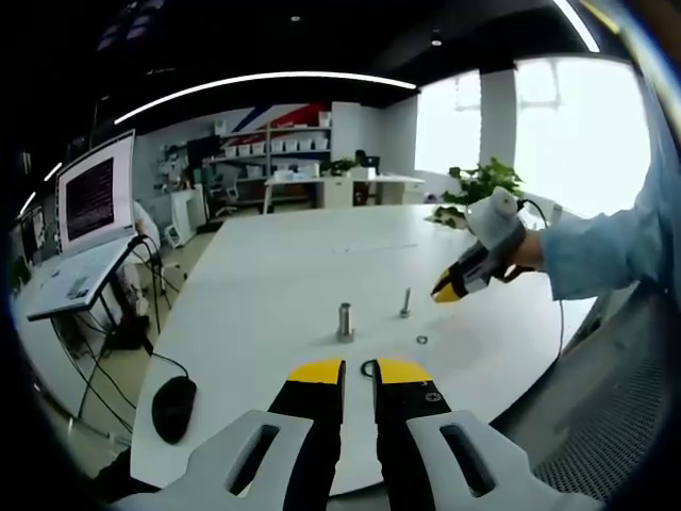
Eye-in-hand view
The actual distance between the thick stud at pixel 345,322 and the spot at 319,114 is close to 18 feet.
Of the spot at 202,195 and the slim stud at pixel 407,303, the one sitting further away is the spot at 202,195.
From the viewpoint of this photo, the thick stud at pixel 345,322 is 1 foot away.
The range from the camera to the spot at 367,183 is 14 feet.
